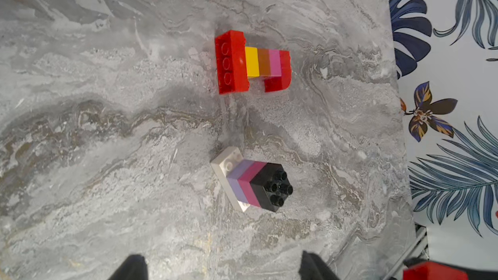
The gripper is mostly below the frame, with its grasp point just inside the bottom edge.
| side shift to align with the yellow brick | 32 millimeters to the right. |
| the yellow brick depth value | 304 millimeters. |
